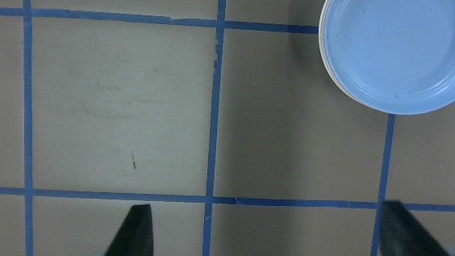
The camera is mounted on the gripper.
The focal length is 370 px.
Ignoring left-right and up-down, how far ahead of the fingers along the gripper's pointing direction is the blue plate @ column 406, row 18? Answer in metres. 0.34 metres
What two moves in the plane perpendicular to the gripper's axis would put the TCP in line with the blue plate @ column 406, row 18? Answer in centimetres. right: 21 centimetres / up: 9 centimetres
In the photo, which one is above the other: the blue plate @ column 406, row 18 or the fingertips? the blue plate @ column 406, row 18
